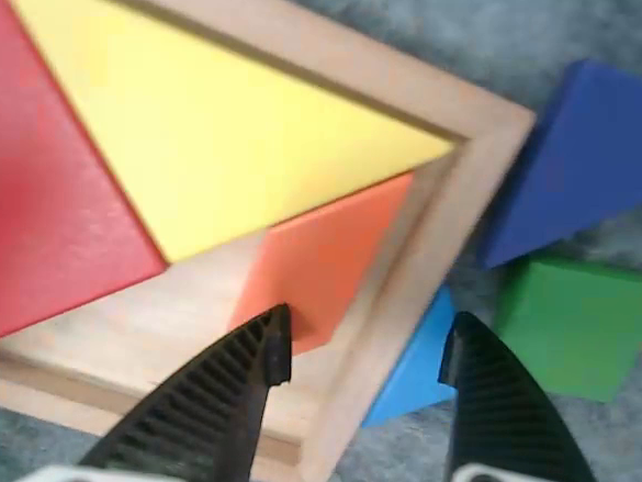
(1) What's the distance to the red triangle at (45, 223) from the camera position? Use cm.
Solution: Around 11.8 centimetres.
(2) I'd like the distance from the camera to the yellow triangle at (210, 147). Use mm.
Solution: It's 110 millimetres away.
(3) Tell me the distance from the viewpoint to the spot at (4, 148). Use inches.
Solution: I'd estimate 4.4 inches.
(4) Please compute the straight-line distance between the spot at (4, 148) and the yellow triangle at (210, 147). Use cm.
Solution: The distance is about 4.6 centimetres.
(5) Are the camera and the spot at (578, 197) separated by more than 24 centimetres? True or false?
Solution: false
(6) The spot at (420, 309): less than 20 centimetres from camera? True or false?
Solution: true
